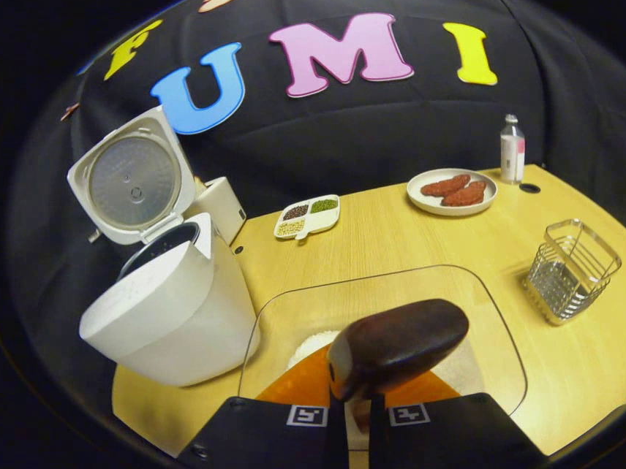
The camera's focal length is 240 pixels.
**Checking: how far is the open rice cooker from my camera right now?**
0.175 metres.

